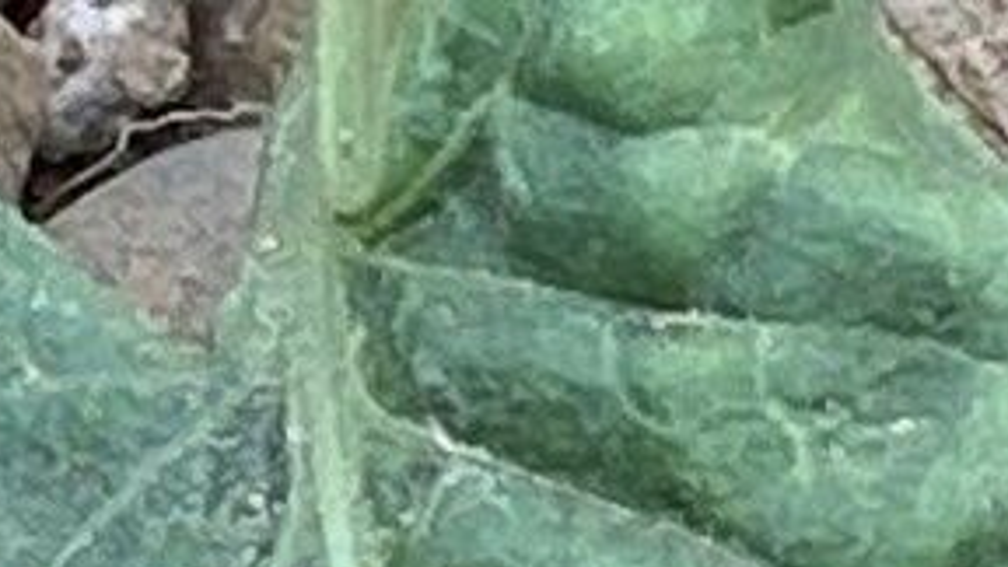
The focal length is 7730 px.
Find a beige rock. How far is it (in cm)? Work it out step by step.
Pixel: (169, 229)
Edges: (106, 281), (260, 152)
Size in the image = √((260 − 106)² + (281 − 152)²) = 201 px
Real size ≈ 1.2 cm
Distance = focal length × real size / size in the image = 7730 × 1.2 / 201 = 46.1 cm
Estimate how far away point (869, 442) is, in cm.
39.6
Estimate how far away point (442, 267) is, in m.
0.403
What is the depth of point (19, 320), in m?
0.402
